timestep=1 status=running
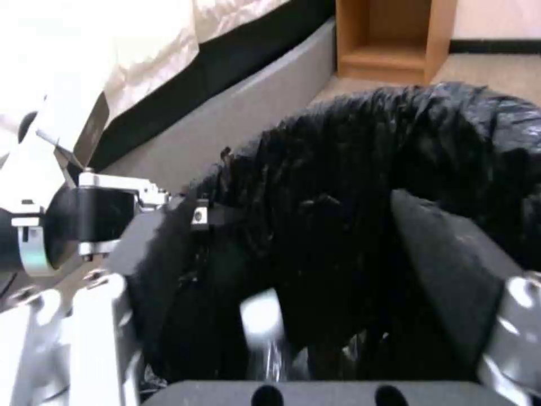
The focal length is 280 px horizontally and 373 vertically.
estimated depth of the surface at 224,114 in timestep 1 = 908 mm
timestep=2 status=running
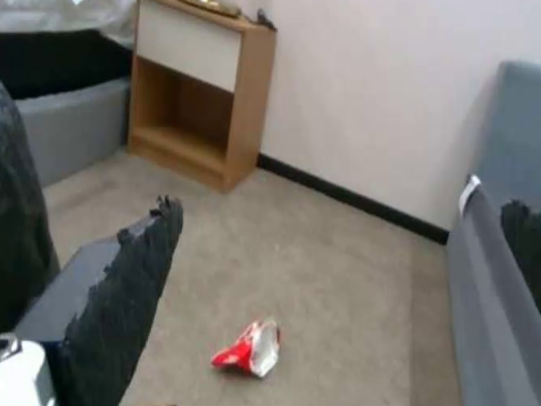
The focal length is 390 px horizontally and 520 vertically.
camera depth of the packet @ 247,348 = 780 mm
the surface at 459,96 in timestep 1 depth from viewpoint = 138 mm
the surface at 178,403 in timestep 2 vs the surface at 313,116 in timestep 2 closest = the surface at 178,403 in timestep 2
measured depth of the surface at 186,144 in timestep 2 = 1516 mm
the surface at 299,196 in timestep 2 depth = 1552 mm
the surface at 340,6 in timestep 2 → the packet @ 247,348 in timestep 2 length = 1083 mm
